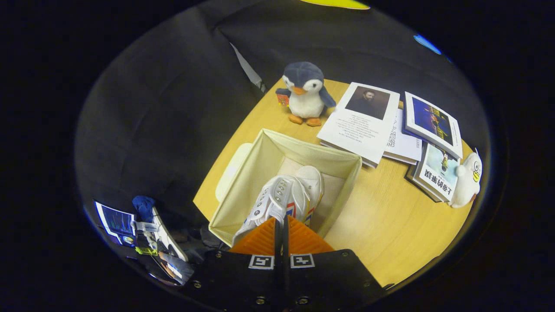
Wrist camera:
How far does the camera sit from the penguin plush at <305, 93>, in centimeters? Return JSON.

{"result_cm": 30.9}

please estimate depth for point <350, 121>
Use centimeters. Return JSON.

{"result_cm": 31.7}

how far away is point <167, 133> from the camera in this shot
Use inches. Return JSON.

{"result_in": 23.4}

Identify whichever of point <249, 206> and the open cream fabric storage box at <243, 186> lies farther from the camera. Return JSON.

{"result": "point <249, 206>"}

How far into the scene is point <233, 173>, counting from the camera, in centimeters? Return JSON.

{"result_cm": 47.1}

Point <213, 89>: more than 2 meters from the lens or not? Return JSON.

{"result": false}

